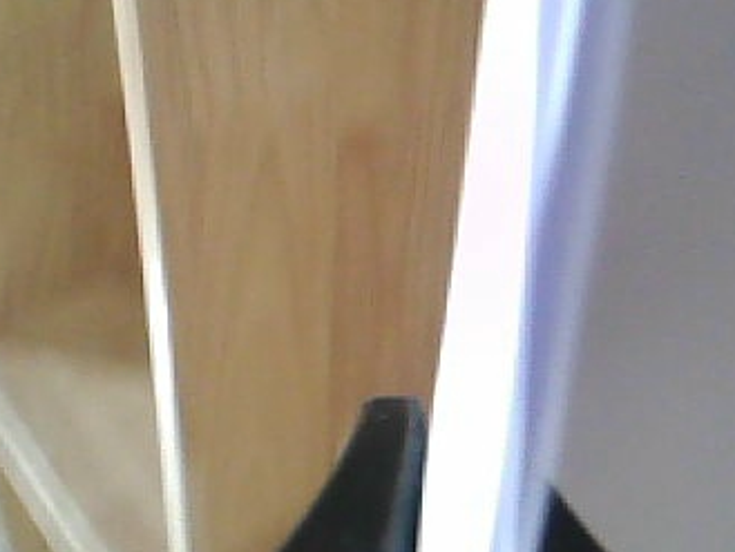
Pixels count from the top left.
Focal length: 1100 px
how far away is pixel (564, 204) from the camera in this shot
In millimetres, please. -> 210 millimetres
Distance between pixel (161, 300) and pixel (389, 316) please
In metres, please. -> 0.103 metres
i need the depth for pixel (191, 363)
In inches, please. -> 14.6 inches
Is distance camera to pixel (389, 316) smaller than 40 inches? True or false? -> true
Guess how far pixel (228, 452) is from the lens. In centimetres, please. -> 40.6 centimetres
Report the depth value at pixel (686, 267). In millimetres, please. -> 205 millimetres
